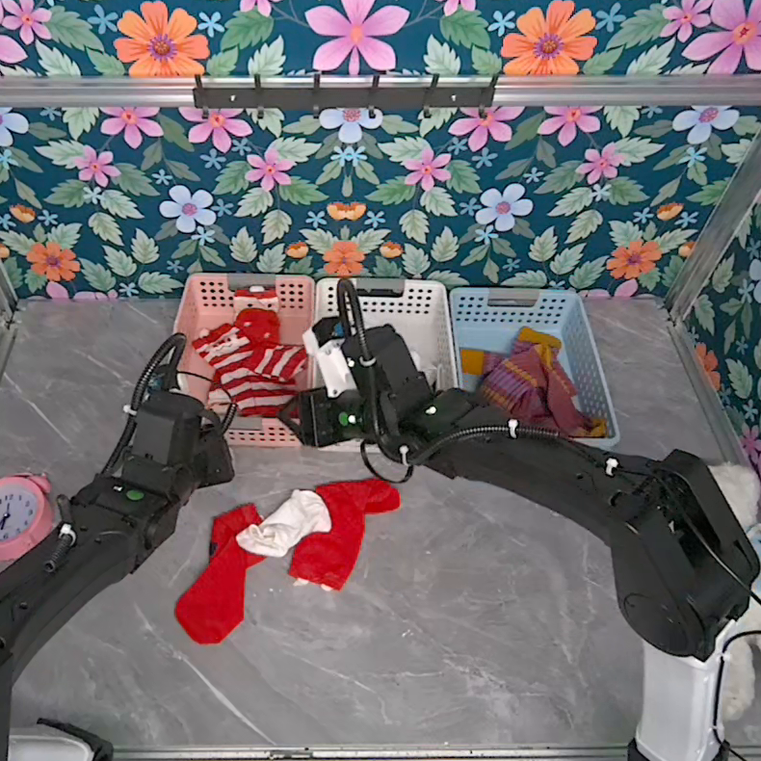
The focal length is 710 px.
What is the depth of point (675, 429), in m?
1.064
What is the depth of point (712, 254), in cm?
116.0
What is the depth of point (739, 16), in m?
0.888
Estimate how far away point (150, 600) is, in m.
0.899
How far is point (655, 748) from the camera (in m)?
0.641
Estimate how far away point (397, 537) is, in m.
0.953
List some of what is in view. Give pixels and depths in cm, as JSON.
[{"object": "black hook rail", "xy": [483, 99], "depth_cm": 93.7}, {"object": "pink alarm clock", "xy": [1, 512], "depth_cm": 94.3}]
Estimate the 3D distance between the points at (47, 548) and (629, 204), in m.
0.990
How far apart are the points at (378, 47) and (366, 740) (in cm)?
84.7
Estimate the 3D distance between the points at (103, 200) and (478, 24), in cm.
60.0
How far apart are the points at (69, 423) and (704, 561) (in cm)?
85.8
